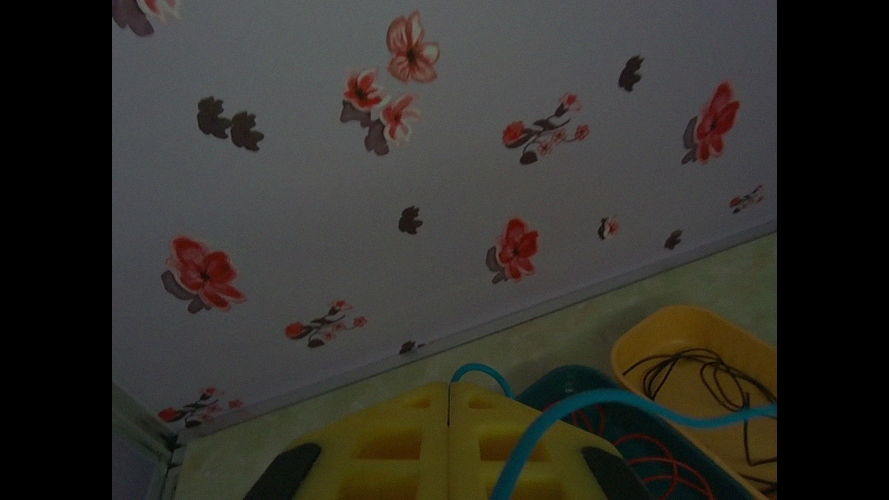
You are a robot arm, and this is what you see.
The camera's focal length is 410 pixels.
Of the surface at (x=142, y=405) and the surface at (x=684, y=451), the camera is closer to the surface at (x=684, y=451).
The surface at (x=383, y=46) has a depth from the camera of 41.7 cm.
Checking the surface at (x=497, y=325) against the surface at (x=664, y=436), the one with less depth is the surface at (x=664, y=436).
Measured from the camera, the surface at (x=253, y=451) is 56.7 cm away.
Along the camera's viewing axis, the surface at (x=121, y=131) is 39.6 cm out.
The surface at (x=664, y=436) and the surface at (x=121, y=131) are 63.3 cm apart.
